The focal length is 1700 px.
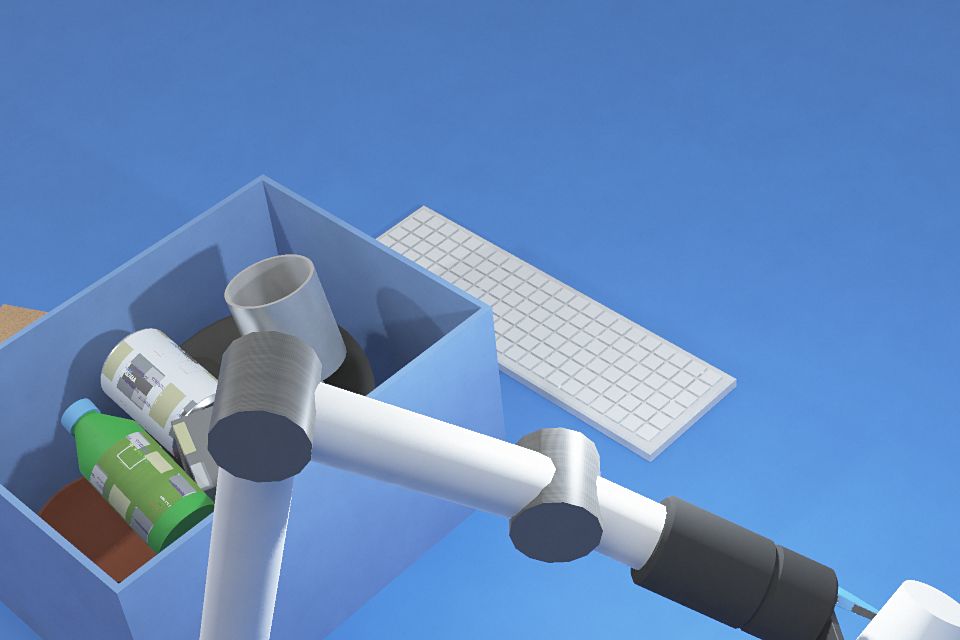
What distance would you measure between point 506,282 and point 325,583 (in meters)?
0.454

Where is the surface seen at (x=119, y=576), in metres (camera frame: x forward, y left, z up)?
(1.533, 0.325, -0.232)

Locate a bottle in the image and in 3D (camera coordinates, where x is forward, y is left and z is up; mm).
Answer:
[135,475], at (1340, 272, -123)

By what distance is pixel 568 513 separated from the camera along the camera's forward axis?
3.548 feet

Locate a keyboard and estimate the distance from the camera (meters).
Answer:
(569, 340), 1.703 meters

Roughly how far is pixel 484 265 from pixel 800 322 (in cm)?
33.4

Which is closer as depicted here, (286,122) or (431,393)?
(431,393)

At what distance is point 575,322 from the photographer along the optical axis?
171.8cm

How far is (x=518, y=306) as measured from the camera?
1.743 m

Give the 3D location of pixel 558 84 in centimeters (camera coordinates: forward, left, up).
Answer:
(205.9, -9.5, 28.6)

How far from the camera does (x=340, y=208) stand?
191.4cm

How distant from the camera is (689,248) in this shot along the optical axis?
181.4cm

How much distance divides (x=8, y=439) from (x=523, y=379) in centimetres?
49.3

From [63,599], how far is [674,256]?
0.757m

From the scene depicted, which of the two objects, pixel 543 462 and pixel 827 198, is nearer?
pixel 543 462

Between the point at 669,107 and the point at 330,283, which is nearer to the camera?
the point at 330,283

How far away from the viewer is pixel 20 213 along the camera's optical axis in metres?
1.956

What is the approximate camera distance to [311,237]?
1.592m

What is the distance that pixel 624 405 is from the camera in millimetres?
1626
